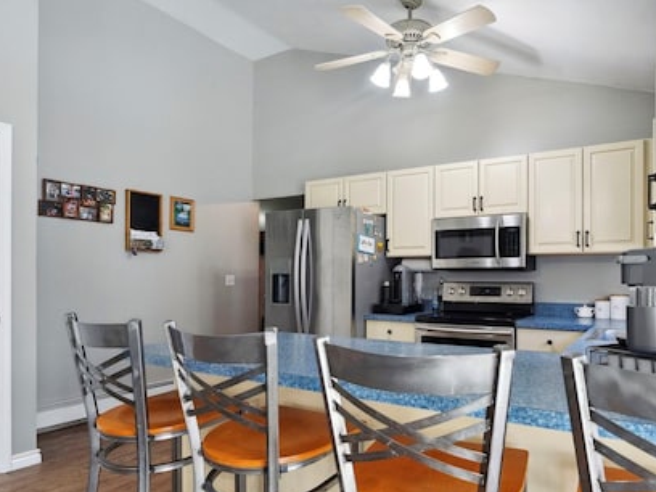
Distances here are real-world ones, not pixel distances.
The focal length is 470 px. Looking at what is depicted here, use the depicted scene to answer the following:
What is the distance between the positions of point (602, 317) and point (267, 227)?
2872 mm

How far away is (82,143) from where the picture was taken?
4155 mm

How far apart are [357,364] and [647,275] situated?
1062mm

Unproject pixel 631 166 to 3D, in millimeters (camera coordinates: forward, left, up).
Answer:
(3038, -2088, 546)

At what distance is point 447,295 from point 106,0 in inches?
153

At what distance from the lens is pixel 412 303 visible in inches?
167

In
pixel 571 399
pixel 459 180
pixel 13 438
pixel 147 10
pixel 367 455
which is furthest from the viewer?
pixel 147 10

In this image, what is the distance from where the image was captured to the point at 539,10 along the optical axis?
2.58 metres

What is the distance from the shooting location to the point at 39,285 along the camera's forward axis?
382 cm

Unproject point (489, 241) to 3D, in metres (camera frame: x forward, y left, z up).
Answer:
(3.54, -1.27, 0.03)

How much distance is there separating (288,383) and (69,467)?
2527 millimetres

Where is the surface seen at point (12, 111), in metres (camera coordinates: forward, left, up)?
(3.25, 1.98, 0.83)

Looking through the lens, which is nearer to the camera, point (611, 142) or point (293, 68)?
point (611, 142)

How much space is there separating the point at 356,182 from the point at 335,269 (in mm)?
944

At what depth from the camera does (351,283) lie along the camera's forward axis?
12.6ft

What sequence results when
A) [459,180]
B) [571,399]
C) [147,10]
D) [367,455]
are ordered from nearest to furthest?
1. [571,399]
2. [367,455]
3. [459,180]
4. [147,10]

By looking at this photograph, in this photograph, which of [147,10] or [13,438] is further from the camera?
[147,10]

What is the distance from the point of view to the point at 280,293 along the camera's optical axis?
4.20 metres

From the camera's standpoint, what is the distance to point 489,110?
13.2 ft

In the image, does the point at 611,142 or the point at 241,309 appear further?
the point at 241,309

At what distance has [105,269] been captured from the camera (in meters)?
4.23

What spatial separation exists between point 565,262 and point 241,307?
348 centimetres

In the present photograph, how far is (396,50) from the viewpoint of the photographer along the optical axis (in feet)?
10.1
